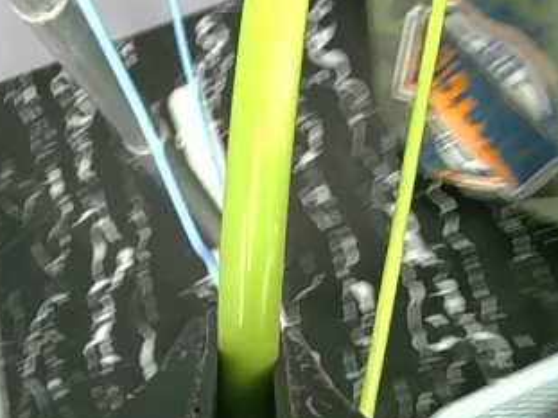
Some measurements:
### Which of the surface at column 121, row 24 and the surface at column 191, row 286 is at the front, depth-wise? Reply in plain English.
The surface at column 191, row 286, it seems.

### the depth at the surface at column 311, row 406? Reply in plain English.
I'd estimate 9.9 cm.

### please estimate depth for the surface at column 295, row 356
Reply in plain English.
I'd say 12.4 cm.

